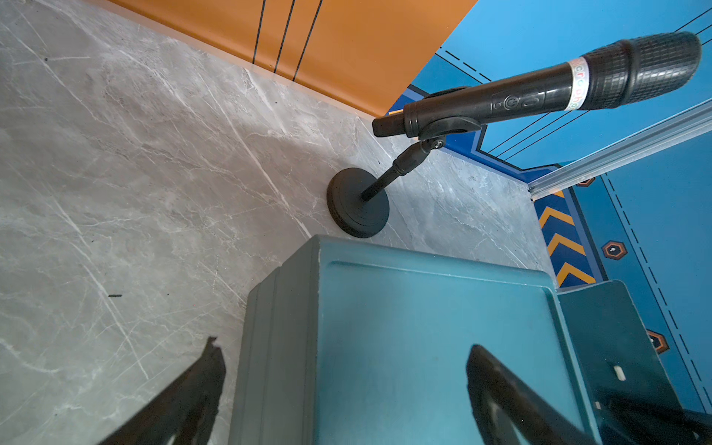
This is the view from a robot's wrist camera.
What's the depth to pixel (431, 417) in centimeters? Digits only. 11.5
Hey, which is nearer the camera, pixel (221, 73) or pixel (422, 288)? pixel (422, 288)
What's the distance from my viewpoint to pixel (620, 30) in centimeters? Digits only. 39.9
Could you figure out which of pixel (243, 122) and pixel (121, 348) is farther away? pixel (243, 122)
the camera and pixel (118, 96) less than 10 centimetres apart? Yes or no? no
